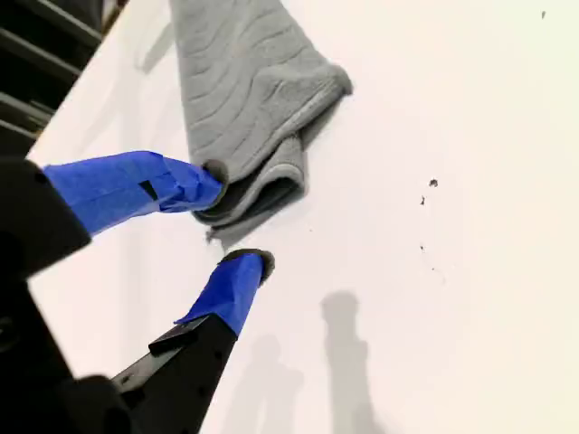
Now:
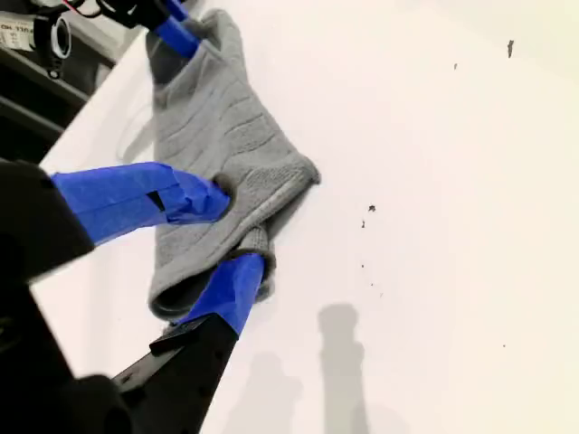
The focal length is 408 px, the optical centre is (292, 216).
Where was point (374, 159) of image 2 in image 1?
[450, 125]
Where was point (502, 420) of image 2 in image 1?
out of view
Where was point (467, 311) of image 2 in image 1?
[556, 306]
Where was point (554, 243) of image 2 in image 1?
out of view
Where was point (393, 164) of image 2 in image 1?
[474, 131]
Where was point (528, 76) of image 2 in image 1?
out of view
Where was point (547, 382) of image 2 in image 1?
out of view
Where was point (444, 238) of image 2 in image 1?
[534, 222]
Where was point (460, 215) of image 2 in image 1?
[555, 197]
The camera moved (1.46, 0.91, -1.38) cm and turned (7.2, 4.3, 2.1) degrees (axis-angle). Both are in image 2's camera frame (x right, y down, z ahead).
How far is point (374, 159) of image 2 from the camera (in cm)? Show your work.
Match in image 1: (450, 125)
Lens distortion: small
Without the rotation = (450, 125) rotated by (-7.2, -4.3, -2.1) degrees = (411, 174)
Parallax in x = 411 - 374 = 37 px
Pixels from centre = 411 - 292 = 119 px
Depth = (focal length * move right - pixels from centre * move ahead) / parallax = (408 * 1.46 - 119 * (-1.38)) / 37 = (595.68 - (-164.22)) / 37 = 759.9 / 37 = 20.5 cm
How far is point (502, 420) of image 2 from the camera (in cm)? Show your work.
Match in image 1: out of view, so can't triangulate
Estimated depth: about 13.4 cm
